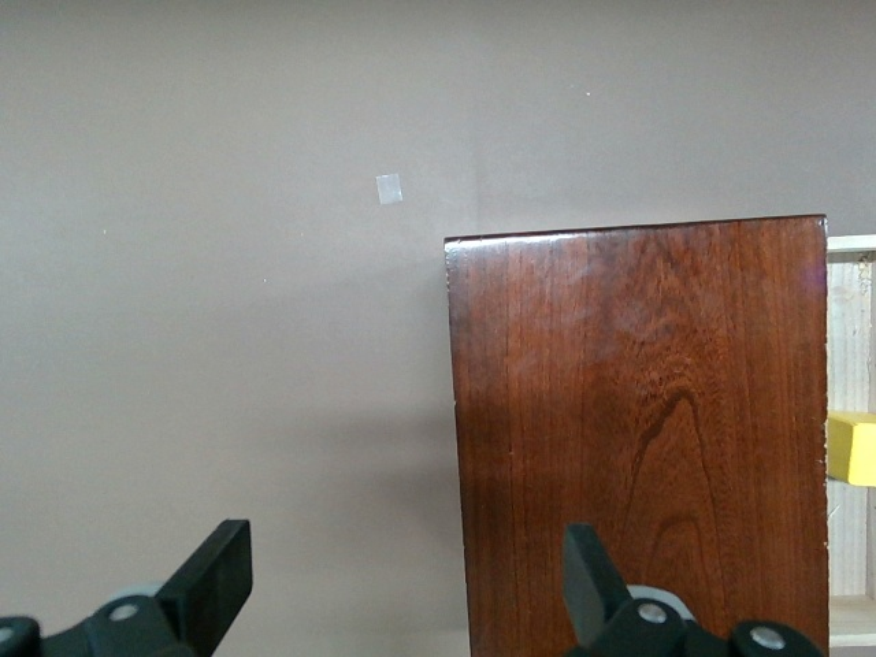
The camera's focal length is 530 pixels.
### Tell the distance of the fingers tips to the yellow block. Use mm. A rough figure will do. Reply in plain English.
Distance is 394 mm.

